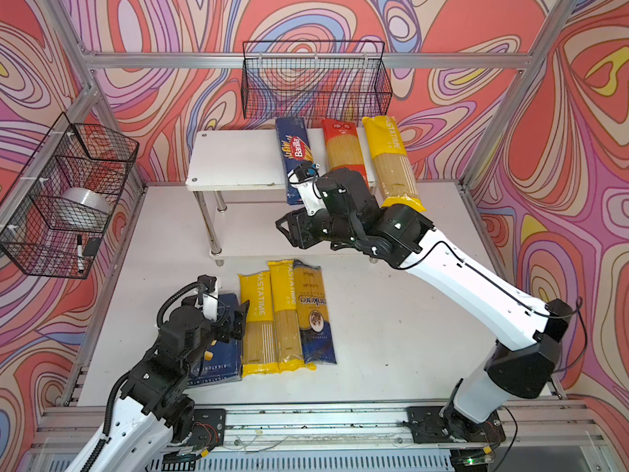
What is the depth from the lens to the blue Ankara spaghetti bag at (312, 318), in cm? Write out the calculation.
True span ≈ 24.1 cm
Edges: (305, 272), (320, 363)
Apparent span = √((320 − 305)² + (363 − 272)²) = 92 px
Focal length ≈ 340 px
Distance = focal length × true span / apparent span = 340 × 24.1 / 92 = 89.1 cm
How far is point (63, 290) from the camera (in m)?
0.853
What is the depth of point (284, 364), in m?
0.817
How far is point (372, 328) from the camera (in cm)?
89.5
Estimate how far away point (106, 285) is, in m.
1.025
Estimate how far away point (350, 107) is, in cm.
106.0
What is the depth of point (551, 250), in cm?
87.6
